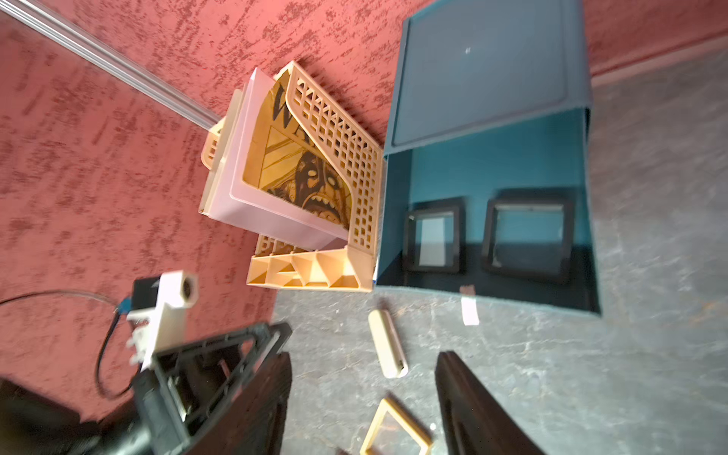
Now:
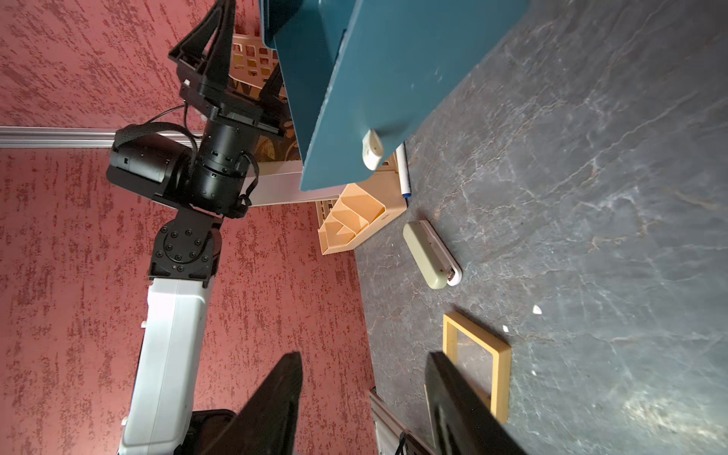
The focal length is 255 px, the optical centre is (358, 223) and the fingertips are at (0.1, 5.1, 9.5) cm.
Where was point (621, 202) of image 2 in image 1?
[534, 375]
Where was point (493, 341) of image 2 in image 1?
[422, 434]
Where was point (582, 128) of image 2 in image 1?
[526, 322]
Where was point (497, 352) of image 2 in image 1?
[426, 445]
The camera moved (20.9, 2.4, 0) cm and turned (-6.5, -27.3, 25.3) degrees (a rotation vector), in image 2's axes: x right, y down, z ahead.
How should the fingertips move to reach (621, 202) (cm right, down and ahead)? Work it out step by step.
Match in image 1: (534, 375)
Lens distortion: small
Without the rotation = (534, 375) rotated by (6.5, 27.3, -25.3) degrees = (913, 252)
Shift in x = 913 - 621 = 292 px
Pixels from centre = 913 - 358 = 555 px
Depth = (focal length · move right - pixels from centre · move ahead) / shift = (255 · 20.9 - 555 · 0) / 292 = (5329.5 - 0) / 292 = 5329.5 / 292 = 18.3 cm
Right of the camera = (x - centre x) · depth / focal length = (621 - 358) · 18.3 / 255 = 18.9 cm
Down from the camera = (y - centre y) · depth / focal length = (202 - 223) · 18.3 / 255 = -1.5 cm
Offset = (right, down, depth) - fingertips = (18.9, -1.5, 18.3) - (0.1, 5.1, 9.5) = (18.8, -6.6, 8.8) cm
Is that point where the fingertips would close? no
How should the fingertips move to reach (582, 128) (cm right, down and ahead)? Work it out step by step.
Match in image 1: (526, 322)
Lens distortion: small
Without the rotation = (526, 322) rotated by (6.5, 27.3, -25.3) degrees = (849, 174)
Shift in x = 849 - 582 = 267 px
Pixels from centre = 849 - 358 = 491 px
Depth = (focal length · move right - pixels from centre · move ahead) / shift = (255 · 20.9 - 491 · 0) / 267 = (5329.5 - 0) / 267 = 5329.5 / 267 = 20.0 cm
Right of the camera ≈ 17.7 cm
Down from the camera ≈ -6.9 cm
Offset = (right, down, depth) - fingertips = (17.7, -6.9, 20.0) - (0.1, 5.1, 9.5) = (17.6, -12.0, 10.5) cm
Is that point where the fingertips would close? no
